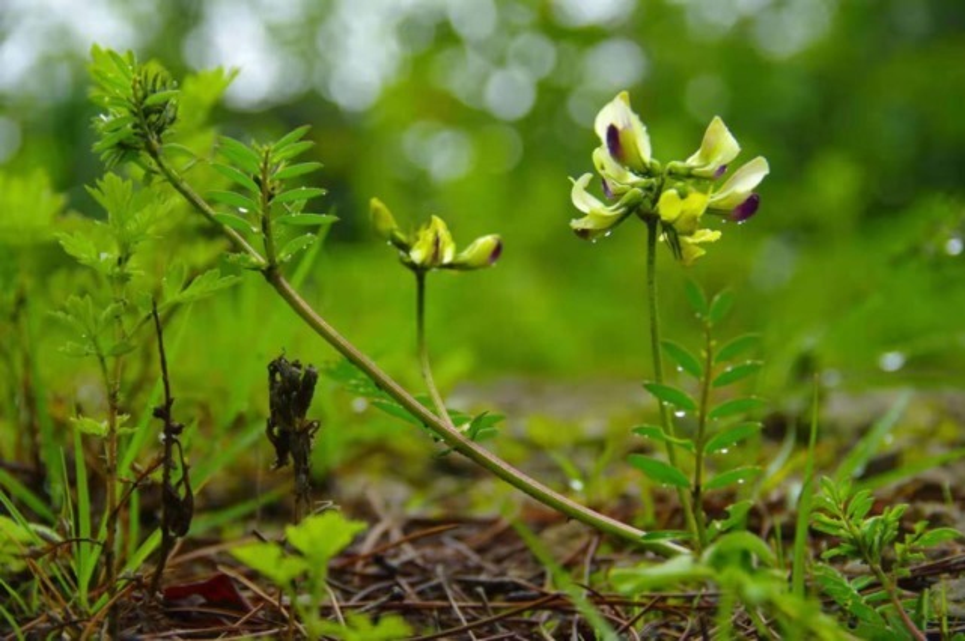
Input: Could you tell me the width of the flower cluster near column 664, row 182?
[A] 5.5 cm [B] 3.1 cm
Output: [B]
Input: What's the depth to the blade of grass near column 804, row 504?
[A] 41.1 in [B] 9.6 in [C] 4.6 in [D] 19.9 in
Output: [B]
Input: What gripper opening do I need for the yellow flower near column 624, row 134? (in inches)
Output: 0.3 in.
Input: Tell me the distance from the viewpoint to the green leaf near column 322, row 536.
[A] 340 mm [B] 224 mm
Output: [B]
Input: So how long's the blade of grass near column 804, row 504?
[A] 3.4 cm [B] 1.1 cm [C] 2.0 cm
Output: [A]
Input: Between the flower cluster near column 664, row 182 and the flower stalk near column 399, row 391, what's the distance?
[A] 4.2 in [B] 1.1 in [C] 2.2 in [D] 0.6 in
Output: [C]
